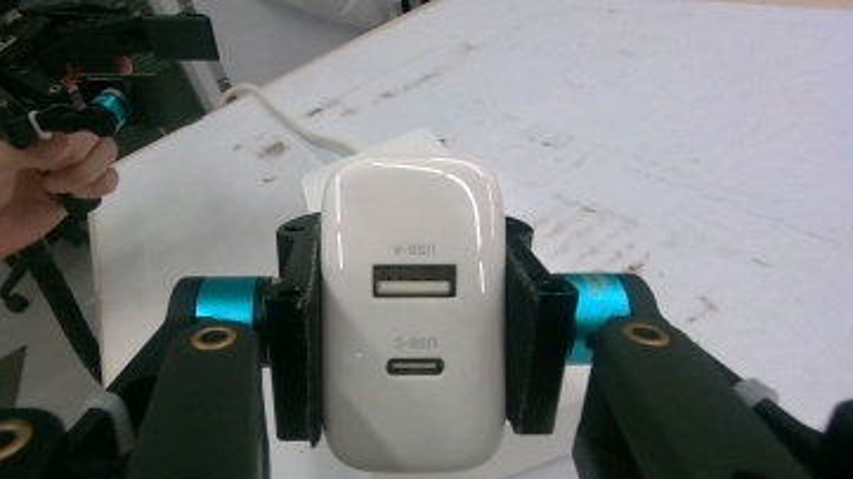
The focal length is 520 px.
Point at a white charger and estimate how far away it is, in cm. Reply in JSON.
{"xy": [412, 215], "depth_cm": 9.2}
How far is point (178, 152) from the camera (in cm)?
52.5
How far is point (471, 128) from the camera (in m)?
0.363
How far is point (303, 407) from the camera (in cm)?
9.0
